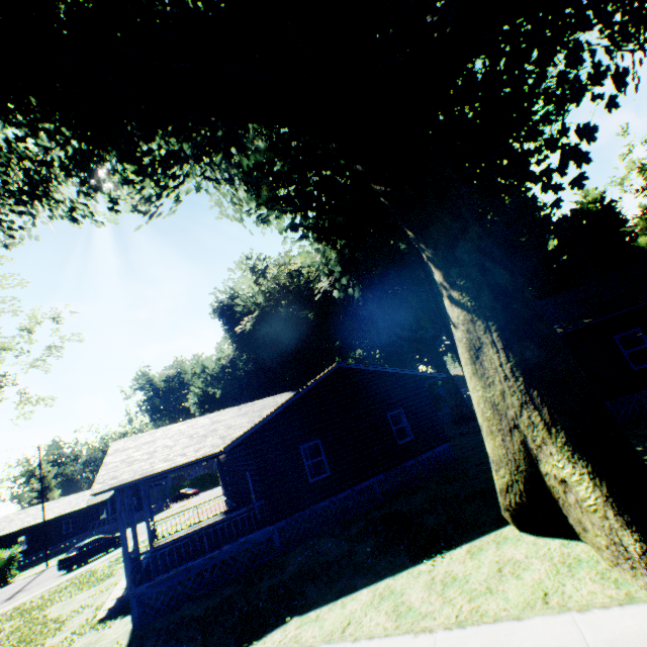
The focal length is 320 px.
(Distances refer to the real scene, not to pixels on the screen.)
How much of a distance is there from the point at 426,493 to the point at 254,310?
2205cm

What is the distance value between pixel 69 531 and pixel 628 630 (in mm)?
60822

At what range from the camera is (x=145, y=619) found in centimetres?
1077

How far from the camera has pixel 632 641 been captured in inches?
172

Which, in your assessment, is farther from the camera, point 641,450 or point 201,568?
point 201,568

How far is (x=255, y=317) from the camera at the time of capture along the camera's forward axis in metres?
29.0

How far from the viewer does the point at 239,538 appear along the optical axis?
1322 centimetres

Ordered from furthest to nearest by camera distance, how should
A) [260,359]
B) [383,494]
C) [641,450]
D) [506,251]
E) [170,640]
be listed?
[260,359] → [506,251] → [383,494] → [641,450] → [170,640]

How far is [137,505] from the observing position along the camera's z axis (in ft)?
177

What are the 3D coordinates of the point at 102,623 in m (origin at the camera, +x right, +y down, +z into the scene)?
(-8.14, 11.04, 11.91)

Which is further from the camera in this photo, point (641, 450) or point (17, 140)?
point (17, 140)

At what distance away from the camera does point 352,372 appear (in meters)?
17.1

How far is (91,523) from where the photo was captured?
46.2 meters

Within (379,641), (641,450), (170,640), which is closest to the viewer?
(379,641)

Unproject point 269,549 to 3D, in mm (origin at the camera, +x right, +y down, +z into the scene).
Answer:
(-2137, 8927, 12781)

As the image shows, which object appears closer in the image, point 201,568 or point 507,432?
point 507,432

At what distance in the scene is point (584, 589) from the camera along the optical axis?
5.67 metres

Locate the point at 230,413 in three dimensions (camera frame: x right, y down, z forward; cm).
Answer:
(-509, 498, 1780)

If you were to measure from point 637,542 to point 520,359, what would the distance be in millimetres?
3816

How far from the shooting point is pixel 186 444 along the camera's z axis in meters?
14.2

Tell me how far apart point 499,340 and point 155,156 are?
749 inches

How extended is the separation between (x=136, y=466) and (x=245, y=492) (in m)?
6.81

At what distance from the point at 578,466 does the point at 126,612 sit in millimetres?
16169
